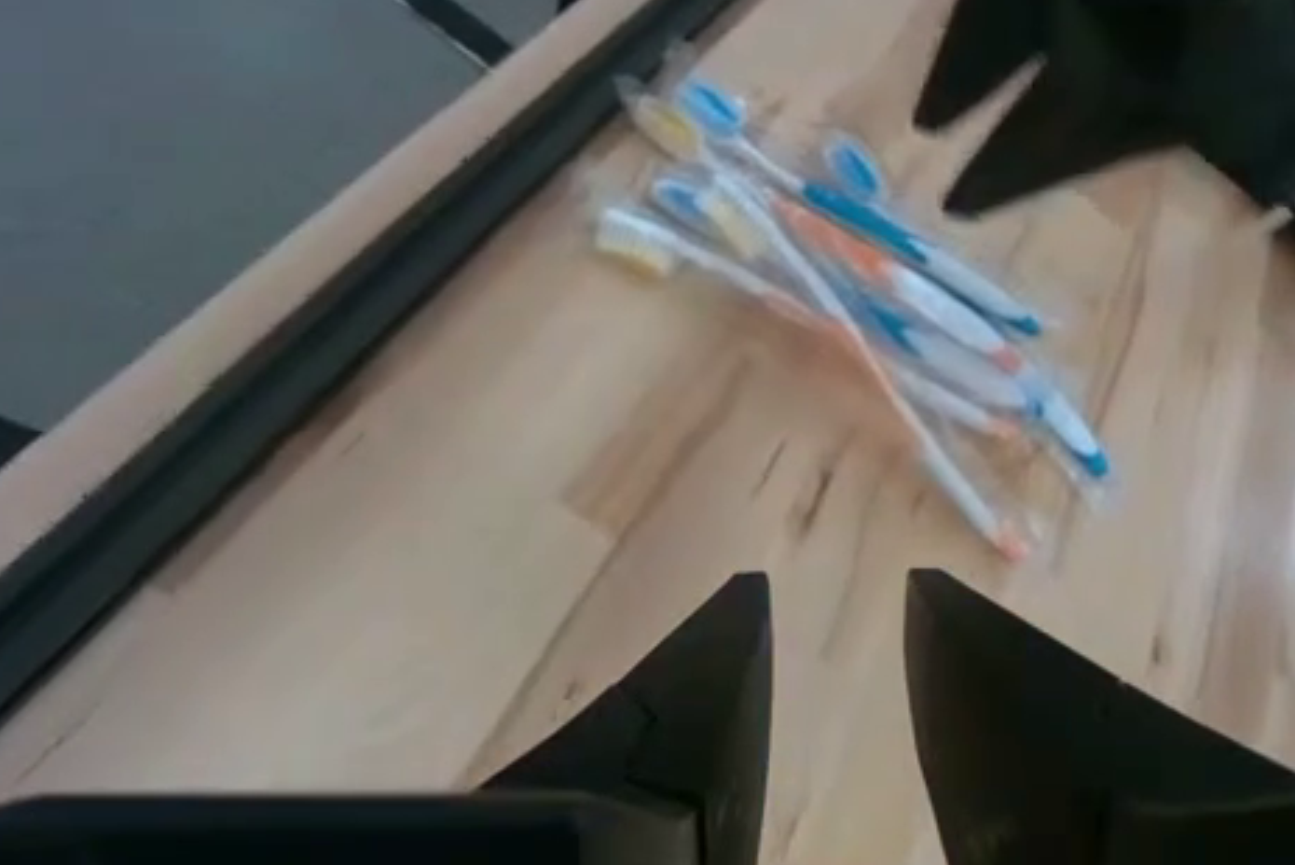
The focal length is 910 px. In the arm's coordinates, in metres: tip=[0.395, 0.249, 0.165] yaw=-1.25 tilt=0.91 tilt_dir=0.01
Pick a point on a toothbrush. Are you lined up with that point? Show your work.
Toothbrush: pixel (636, 236)
Where the gripper would land if it went straight down: (576, 800)
Offset right in the image ≈ 0.002 m
Offset up in the image ≈ 0.195 m
Image right, in the arm's axes = (cos(yaw), sin(yaw)) = (cos(-1.25), sin(-1.25)) = (0.315, -0.949)
Image up, in the arm's axes = (-sin(yaw), cos(yaw)) = (0.949, 0.315)
Move = offset right · image right + offset up · image up = 0.002 · (0.315, -0.949) + 0.195 · (0.949, 0.315) = (0.186, 0.060) m
Goal = tip + move = (0.395, 0.249) + (0.186, 0.060) = (0.581, 0.309) m
Distance to move = √(0.186² + 0.060²) = 0.195 m
Lined up (within 0.02 m)? 0.195 ≥ 0.02, so no
